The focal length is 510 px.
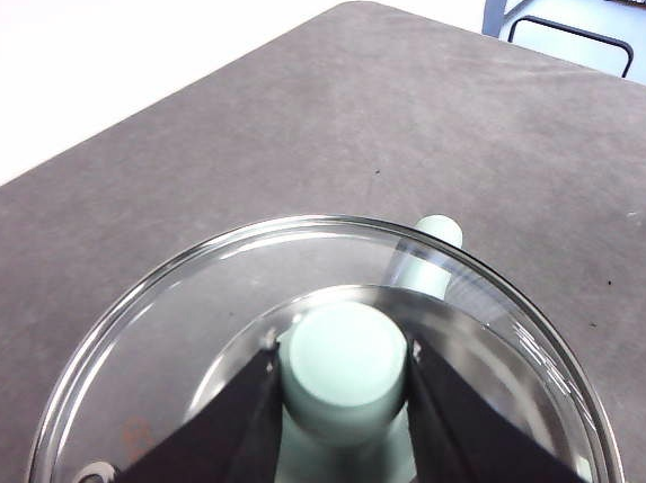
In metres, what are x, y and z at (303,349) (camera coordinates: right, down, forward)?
(-0.004, 0.023, 0.109)

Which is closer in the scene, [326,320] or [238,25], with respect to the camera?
[326,320]

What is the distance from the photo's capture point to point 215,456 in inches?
3.05

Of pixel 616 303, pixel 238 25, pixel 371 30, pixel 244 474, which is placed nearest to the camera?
pixel 244 474

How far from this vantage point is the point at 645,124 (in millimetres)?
598

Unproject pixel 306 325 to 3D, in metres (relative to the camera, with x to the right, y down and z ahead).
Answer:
(-0.004, 0.019, 0.114)

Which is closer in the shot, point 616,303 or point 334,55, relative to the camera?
point 616,303

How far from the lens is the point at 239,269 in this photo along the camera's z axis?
181mm

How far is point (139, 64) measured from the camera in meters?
0.590

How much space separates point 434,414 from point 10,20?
0.526 meters

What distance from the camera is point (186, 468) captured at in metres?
0.074

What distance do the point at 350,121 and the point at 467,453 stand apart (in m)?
0.555

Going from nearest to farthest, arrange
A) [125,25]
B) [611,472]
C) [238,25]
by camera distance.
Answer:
[611,472] → [125,25] → [238,25]

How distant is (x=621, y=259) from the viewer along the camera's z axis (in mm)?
454

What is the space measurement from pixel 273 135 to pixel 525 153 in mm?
283

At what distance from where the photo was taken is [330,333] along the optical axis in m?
0.112

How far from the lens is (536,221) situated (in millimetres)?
488

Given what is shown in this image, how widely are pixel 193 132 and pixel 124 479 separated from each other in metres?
0.550

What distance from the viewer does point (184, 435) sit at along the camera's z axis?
82 millimetres

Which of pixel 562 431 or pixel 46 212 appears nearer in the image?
pixel 562 431

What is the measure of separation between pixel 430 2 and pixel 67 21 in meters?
0.831

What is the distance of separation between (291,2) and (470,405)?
76.1cm

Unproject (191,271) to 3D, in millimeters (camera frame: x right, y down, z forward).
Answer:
(-45, 10, 177)
